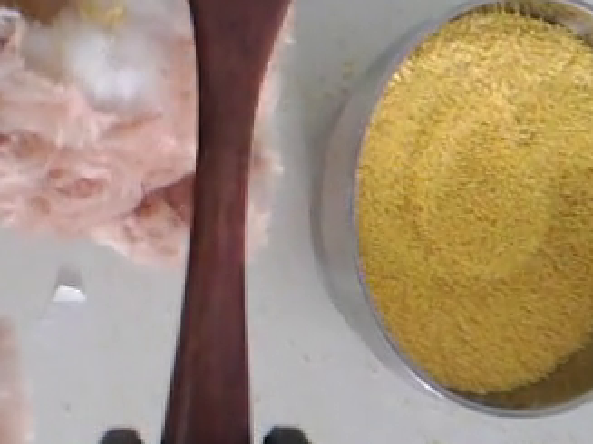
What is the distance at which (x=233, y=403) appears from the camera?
10.0cm

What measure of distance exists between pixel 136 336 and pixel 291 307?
0.201 ft

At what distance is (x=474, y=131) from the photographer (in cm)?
32.1

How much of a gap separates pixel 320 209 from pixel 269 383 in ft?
0.22

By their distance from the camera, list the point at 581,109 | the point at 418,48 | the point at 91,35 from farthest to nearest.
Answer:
the point at 581,109, the point at 418,48, the point at 91,35

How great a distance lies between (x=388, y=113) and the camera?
293mm

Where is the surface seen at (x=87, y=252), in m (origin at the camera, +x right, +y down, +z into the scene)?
(-0.071, 0.010, 0.299)

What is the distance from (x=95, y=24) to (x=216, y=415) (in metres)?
0.11

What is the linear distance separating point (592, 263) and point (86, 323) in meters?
0.18

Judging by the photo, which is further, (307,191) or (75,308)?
(307,191)

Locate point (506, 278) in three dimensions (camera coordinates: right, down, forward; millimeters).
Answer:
(74, 20, 327)

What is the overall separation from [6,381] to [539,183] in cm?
24.0

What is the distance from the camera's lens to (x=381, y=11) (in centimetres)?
35.5

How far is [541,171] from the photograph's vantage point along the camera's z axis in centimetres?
33.5

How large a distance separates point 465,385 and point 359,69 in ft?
0.41

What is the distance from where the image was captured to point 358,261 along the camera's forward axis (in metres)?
0.27

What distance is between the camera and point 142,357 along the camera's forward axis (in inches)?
12.10

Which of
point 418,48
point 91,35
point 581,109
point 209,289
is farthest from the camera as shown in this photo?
point 581,109

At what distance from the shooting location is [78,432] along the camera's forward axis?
0.30 metres

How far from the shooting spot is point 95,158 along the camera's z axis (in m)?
0.20

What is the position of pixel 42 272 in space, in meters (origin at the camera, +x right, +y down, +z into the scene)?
(-0.085, 0.017, 0.291)

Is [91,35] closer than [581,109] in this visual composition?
Yes

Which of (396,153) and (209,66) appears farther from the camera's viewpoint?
(396,153)
